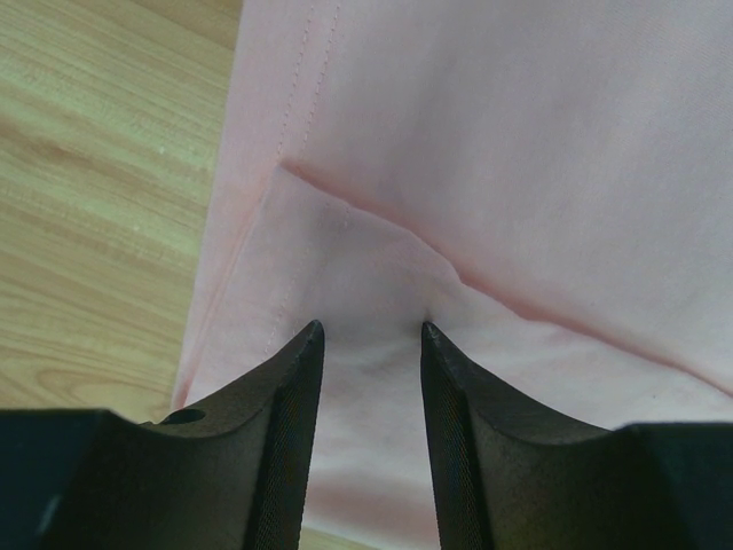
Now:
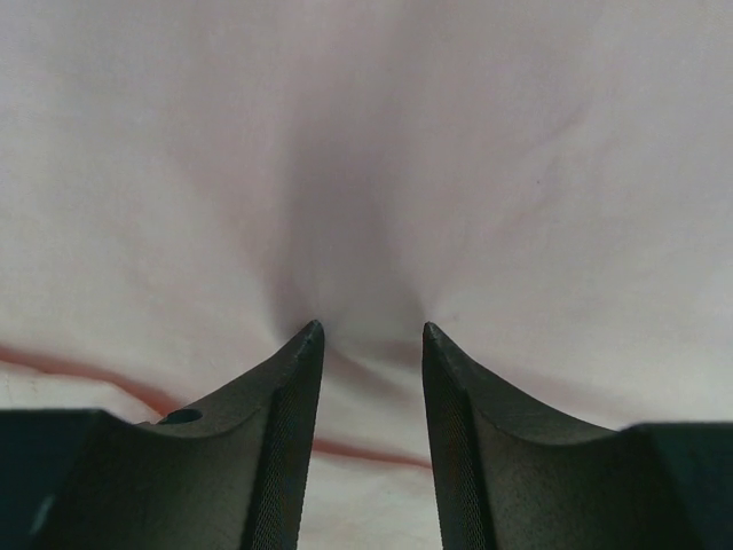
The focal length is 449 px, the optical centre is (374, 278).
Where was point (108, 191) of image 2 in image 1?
[496, 93]
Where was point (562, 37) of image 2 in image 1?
out of view
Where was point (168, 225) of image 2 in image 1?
[539, 142]
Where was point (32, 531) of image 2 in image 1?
on the gripper
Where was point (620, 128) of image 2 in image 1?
out of view
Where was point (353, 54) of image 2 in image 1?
out of view
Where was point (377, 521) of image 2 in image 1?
hidden
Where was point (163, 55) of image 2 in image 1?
out of view
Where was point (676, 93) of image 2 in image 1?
out of view
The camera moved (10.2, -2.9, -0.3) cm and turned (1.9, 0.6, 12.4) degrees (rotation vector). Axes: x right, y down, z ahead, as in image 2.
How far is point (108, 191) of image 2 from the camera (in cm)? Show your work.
Match in image 1: (496, 93)
Lens distortion: small
With the camera's turn undone = (496, 93) rotated by (-1.9, -0.6, -12.4) degrees = (449, 90)
Disparity in x = 449 - 108 = 341 px
Pixels from centre = 449 - 374 = 75 px
Depth = (focal length × move right - pixels from centre × move ahead) / disparity = (449 × 10.2 - 75 × (-0.3)) / 341 = (4579.8 - (-22.5)) / 341 = 4602.3 / 341 = 13.5 cm
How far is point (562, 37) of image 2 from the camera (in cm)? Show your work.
Match in image 1: out of view, so can't triangulate
Depth by eye ≈ 12.9 cm
